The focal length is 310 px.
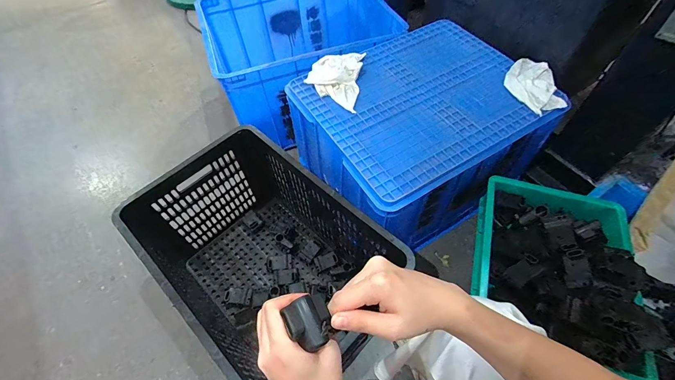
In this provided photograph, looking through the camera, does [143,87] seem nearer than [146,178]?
No

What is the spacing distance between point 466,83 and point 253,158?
0.65 meters

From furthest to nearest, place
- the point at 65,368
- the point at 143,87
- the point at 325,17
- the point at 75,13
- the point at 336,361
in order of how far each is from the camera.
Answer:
the point at 75,13 > the point at 143,87 > the point at 325,17 > the point at 65,368 > the point at 336,361

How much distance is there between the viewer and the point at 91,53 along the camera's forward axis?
1.53 meters

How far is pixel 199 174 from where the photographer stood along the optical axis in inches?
30.69

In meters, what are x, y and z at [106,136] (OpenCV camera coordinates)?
(-0.900, -0.206, 1.244)

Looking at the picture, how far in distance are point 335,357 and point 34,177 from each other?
1.38m

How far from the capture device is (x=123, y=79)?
143.1 cm

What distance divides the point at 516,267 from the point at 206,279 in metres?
0.77

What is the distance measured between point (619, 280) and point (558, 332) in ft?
0.41

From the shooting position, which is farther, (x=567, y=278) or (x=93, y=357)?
(x=93, y=357)

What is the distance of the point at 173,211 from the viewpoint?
2.564 feet

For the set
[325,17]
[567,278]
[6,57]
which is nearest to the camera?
[567,278]

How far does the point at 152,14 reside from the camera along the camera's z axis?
5.449 feet

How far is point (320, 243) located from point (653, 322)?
0.68m

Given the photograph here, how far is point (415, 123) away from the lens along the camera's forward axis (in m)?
0.72

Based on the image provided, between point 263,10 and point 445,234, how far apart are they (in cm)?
102.6

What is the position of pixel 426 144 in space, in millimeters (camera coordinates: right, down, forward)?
(193, -98, 674)

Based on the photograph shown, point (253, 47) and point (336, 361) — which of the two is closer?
point (336, 361)

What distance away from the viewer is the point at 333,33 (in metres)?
1.31

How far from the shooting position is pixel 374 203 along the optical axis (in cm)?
62.7

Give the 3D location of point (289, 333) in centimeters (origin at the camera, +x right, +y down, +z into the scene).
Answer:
(-4.0, 11.8, 25.8)

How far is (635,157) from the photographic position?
0.74 m
